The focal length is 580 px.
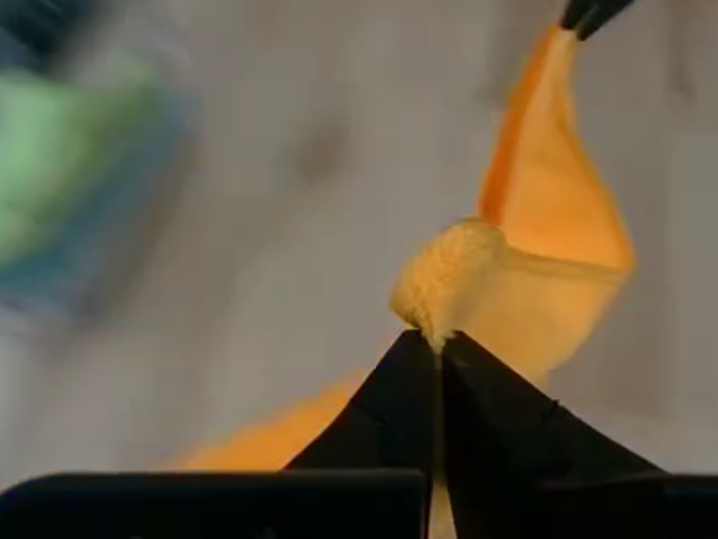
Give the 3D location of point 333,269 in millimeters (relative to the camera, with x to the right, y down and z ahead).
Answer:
(-16, 0, 390)

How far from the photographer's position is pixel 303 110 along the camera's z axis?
1.499ft

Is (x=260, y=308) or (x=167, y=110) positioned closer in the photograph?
(x=260, y=308)

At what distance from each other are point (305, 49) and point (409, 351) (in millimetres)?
441

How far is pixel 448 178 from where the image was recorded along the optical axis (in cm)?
41.4

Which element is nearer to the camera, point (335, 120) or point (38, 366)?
point (38, 366)

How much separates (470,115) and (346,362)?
0.213 m

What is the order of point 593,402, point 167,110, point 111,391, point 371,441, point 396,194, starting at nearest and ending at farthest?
1. point 371,441
2. point 593,402
3. point 111,391
4. point 396,194
5. point 167,110

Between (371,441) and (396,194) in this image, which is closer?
(371,441)

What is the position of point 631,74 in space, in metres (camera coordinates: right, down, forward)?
(0.214, -0.153, 0.443)

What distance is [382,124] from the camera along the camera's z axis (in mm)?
443

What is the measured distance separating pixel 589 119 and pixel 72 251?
378mm

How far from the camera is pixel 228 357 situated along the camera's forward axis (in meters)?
0.369

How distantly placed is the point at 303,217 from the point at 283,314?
0.074 metres

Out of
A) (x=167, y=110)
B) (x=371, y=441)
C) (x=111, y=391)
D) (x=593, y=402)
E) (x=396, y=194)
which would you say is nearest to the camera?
(x=371, y=441)

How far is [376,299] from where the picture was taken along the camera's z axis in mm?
377

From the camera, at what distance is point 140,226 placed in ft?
1.383

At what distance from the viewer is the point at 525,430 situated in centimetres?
6.8

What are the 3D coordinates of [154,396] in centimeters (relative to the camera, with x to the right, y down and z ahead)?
(-12.6, 7.9, 36.2)

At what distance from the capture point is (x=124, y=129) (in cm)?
42.1

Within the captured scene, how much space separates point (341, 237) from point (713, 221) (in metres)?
0.252

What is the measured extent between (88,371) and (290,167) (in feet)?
0.639

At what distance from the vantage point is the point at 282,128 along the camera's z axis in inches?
17.72
